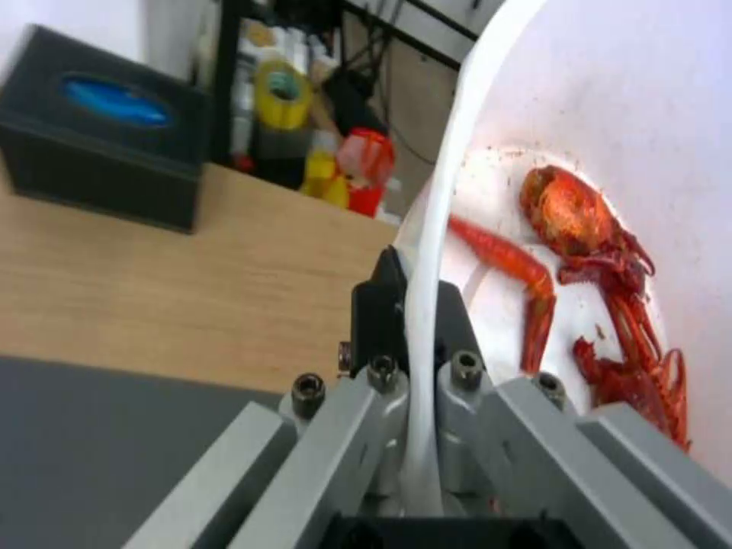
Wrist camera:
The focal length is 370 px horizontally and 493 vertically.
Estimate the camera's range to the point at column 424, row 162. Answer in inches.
84.9

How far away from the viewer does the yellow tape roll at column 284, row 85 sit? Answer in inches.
33.1

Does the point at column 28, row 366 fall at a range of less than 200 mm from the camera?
no

